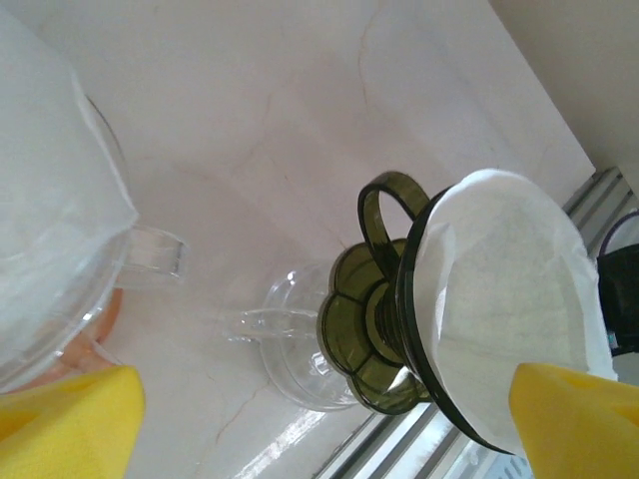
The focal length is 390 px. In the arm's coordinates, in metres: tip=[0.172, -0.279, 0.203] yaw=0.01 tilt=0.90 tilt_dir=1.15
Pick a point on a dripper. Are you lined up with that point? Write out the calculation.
Dripper: at (379, 334)
Going straight down, the gripper lands at: (193, 381)
Error right in the image ≈ 0.078 m
Error up in the image ≈ 0.023 m
Image right, in the arm's axes = (cos(yaw), sin(yaw)) = (cos(0.01), sin(0.01)) = (1.000, 0.010)
Image up, in the arm's axes = (-sin(yaw), cos(yaw)) = (-0.010, 1.000)
Move = error right × image right + error up × image up = 0.078 × (1.000, 0.010) + 0.023 × (-0.010, 1.000) = (0.078, 0.024) m
New position = tip + move = (0.172, -0.279) + (0.078, 0.024) = (0.250, -0.255) m
Length of the move = √(0.078² + 0.024²) = 0.082 m
Lined up (within 0.02 m)? 0.082 ≥ 0.02, so no
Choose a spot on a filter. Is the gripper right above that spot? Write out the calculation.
Filter: at (504, 299)
Going straight down, the gripper lands at: (193, 381)
Error right in the image ≈ 0.115 m
Error up in the image ≈ 0.036 m
Image right, in the arm's axes = (cos(yaw), sin(yaw)) = (cos(0.01), sin(0.01)) = (1.000, 0.010)
Image up, in the arm's axes = (-sin(yaw), cos(yaw)) = (-0.010, 1.000)
Move = error right × image right + error up × image up = 0.115 × (1.000, 0.010) + 0.036 × (-0.010, 1.000) = (0.115, 0.037) m
New position = tip + move = (0.172, -0.279) + (0.115, 0.037) = (0.287, -0.242) m
Length of the move = √(0.115² + 0.037²) = 0.121 m
Lined up (within 0.02 m)? 0.121 ≥ 0.02, so no
